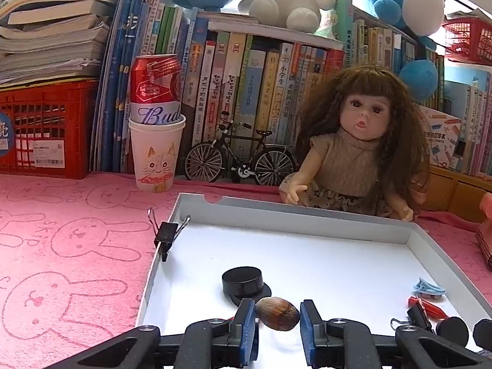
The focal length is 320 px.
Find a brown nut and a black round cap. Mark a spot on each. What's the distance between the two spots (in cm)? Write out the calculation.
Brown nut: at (278, 312), depth ≈ 15.3 cm
Black round cap: at (242, 281), depth ≈ 25.0 cm
Difference across the image ≈ 2.9 cm
Depth difference = 25.0 - 15.3 = 9.7 cm
Total distance = √(difference across the image² + depth difference²) = √(2.9² + 9.7²) = 10.1 cm
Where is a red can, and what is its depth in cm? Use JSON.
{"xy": [155, 83], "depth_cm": 33.3}
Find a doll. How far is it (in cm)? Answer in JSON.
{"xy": [361, 149], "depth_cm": 40.9}
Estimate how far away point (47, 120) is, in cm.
36.0
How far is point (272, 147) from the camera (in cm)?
48.5
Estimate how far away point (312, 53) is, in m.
0.439
